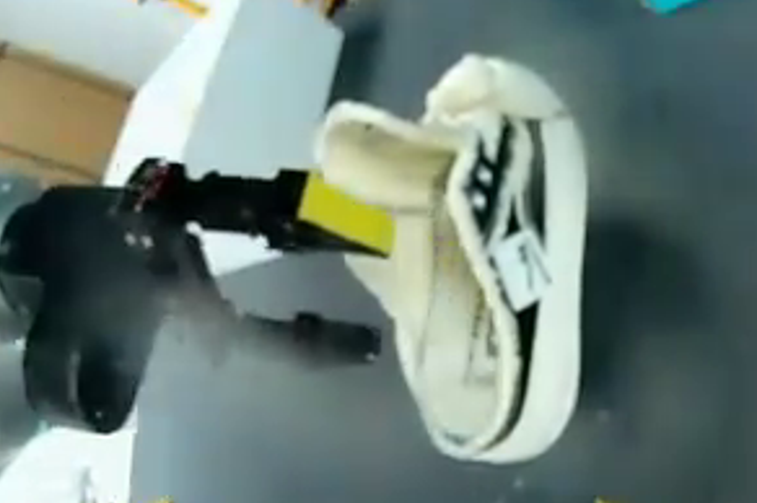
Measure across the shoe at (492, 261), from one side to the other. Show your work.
Physical size ≈ 16.6 cm
Edge pixels: (411, 122), (574, 402)
Apparent size = √((574 − 411)² + (402 − 122)²) = 324 px
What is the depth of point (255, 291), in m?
0.577
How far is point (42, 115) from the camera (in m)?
1.363
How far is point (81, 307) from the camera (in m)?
0.199
